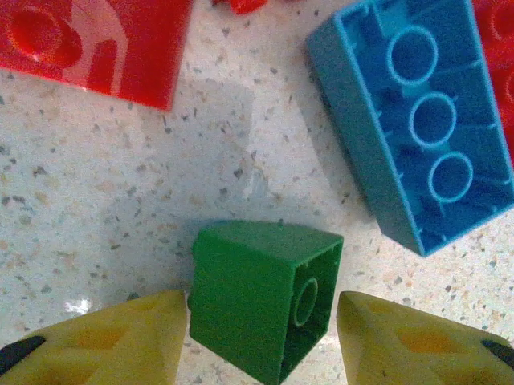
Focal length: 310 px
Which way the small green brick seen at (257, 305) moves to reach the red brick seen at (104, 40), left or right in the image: left.
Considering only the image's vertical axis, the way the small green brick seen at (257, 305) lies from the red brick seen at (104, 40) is down.
